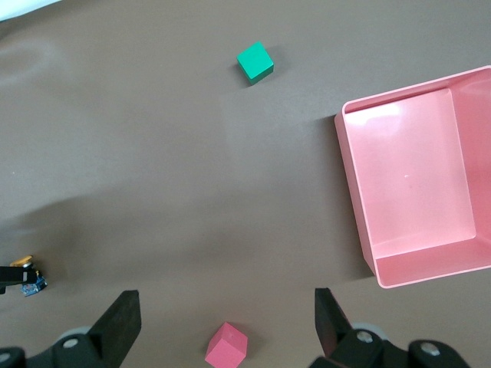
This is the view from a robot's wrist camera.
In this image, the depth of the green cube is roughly 521 millimeters.
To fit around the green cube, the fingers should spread 50 millimeters.
